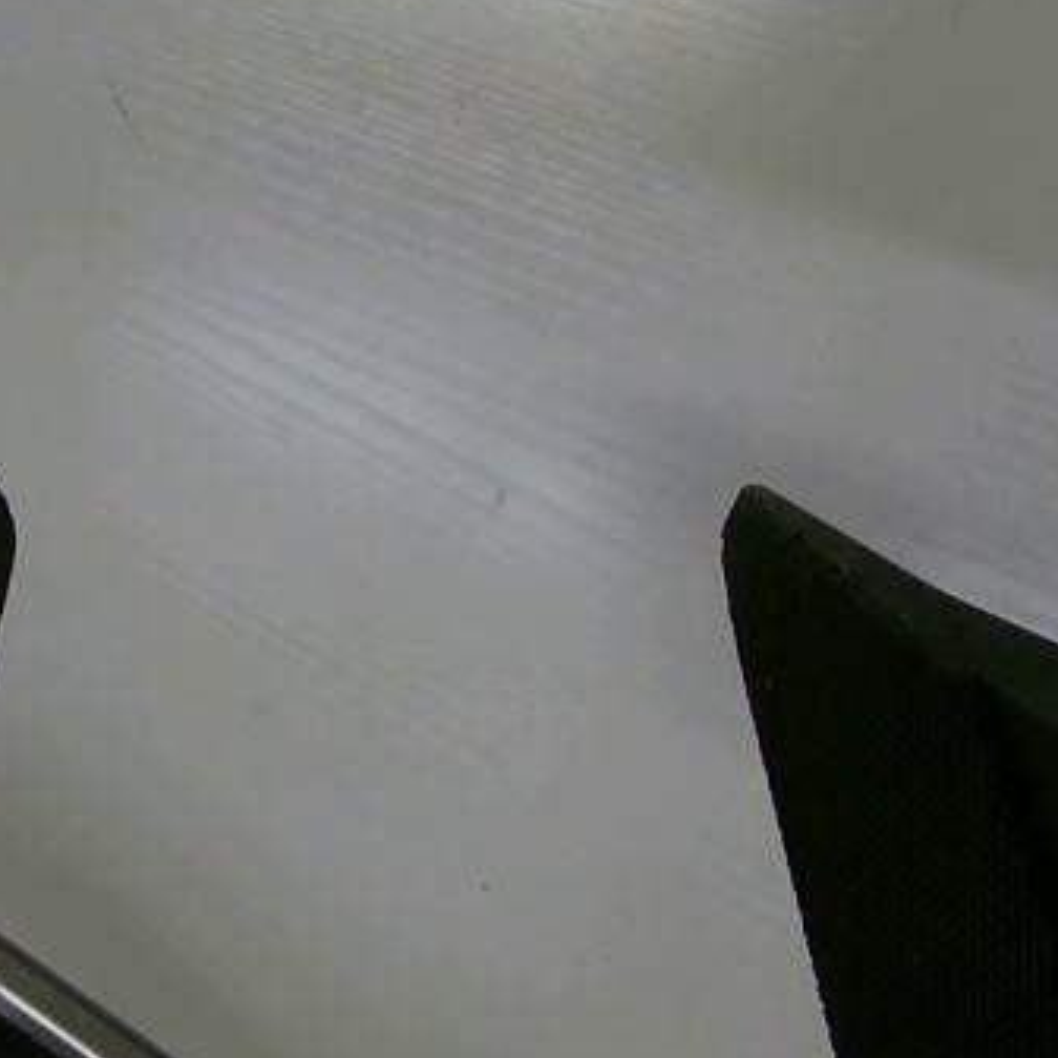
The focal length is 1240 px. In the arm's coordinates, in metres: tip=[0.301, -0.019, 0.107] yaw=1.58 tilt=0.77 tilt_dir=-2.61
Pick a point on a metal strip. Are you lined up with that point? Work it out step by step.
Metal strip: at (23, 990)
Spot straight below the gripper: (609, 349)
Offset right in the image ≈ -0.170 m
Offset up in the image ≈ -0.212 m
Image right, in the arm's axes = (cos(yaw), sin(yaw)) = (cos(1.58), sin(1.58)) = (-0.009, 1.000)
Image up, in the arm's axes = (-sin(yaw), cos(yaw)) = (-1.000, -0.009)
Move = offset right × image right + offset up × image up = -0.170 × (-0.009, 1.000) + (-0.212) × (-1.000, -0.009) = (0.214, -0.168) m
Goal = tip + move = (0.301, -0.019) + (0.214, -0.168) = (0.515, -0.187) m
Length of the move = √(0.214² + (-0.168)²) = 0.272 m
Lined up (within 0.02 m)? 0.272 ≥ 0.02, so no
